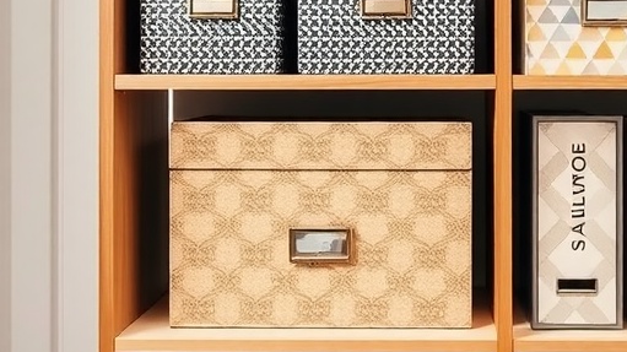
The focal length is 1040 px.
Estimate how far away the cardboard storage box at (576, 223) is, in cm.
172.5
